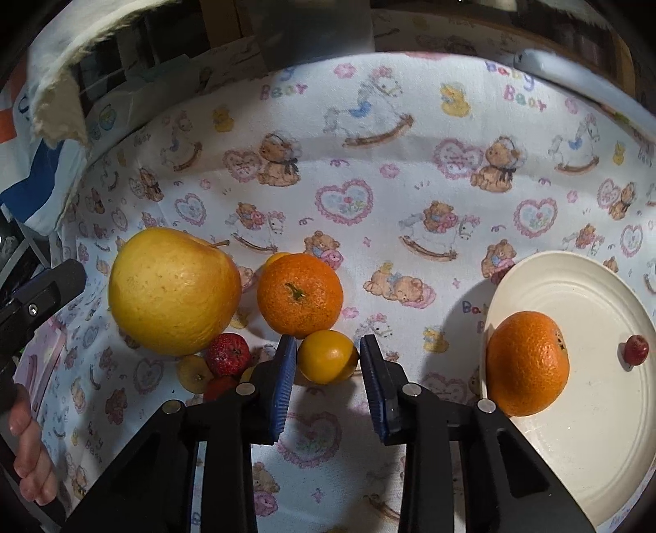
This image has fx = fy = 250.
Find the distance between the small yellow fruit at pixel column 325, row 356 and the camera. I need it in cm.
Its depth is about 11.4cm.
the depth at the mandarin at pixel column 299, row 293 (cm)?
Roughly 13.0cm from the viewpoint.
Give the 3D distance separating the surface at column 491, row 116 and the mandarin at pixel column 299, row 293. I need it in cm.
Just about 14.1cm.
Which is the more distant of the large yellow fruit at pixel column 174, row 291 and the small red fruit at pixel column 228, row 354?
The more distant is the small red fruit.
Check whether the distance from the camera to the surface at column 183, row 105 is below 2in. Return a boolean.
false
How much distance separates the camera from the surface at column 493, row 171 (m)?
The depth is 0.113m.
